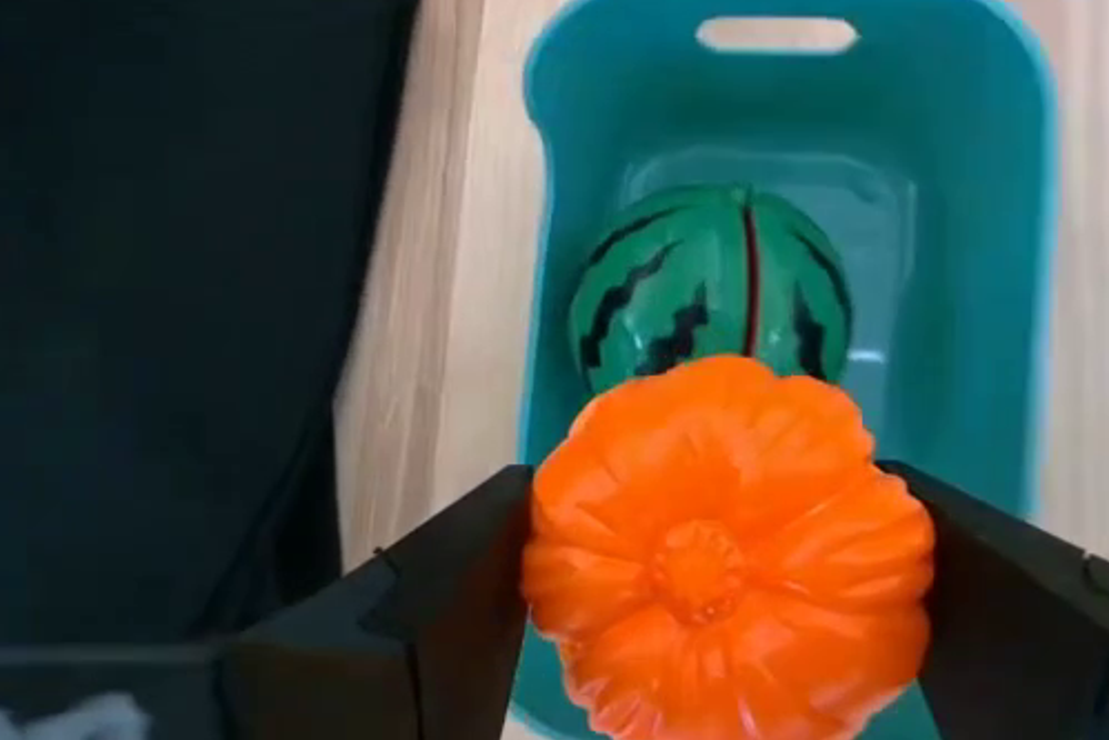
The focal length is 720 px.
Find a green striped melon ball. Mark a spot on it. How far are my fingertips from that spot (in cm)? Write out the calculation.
Where the fingertips would meet: pixel (704, 491), depth ≈ 10.9 cm
Green striped melon ball: pixel (712, 274), depth ≈ 13.5 cm
Forward = object depth - fingertip depth = 13.5 - 10.9 = 2.6 cm
Right of the fingertips ≈ 0.4 cm
Down from the fingertips ≈ -3.6 cm
Total distance = √(forward² + right² + down²) = √(2.6² + 0.4² + (-3.6)²) = 4.5 cm
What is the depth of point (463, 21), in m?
0.21
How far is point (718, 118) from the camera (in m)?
0.18
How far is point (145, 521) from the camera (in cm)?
18.1
